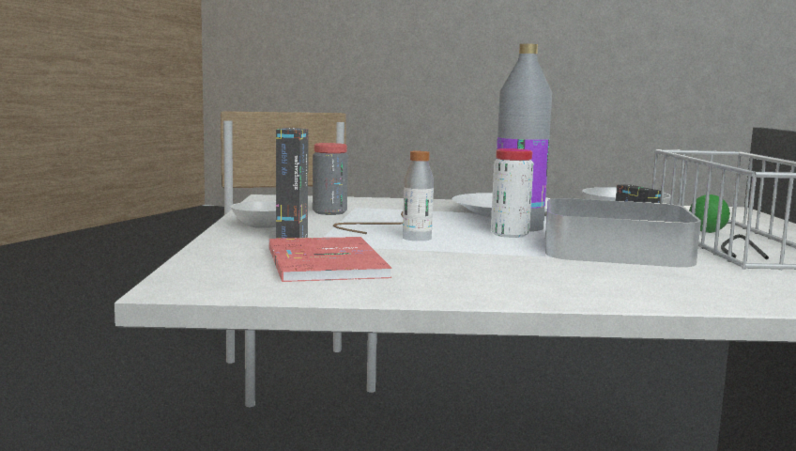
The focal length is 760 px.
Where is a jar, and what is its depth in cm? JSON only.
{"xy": [329, 178], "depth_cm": 138.5}
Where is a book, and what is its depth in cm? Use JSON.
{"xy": [327, 259], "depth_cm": 98.5}
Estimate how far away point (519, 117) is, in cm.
126.0
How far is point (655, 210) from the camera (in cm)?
123.0
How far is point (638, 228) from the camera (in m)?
1.06
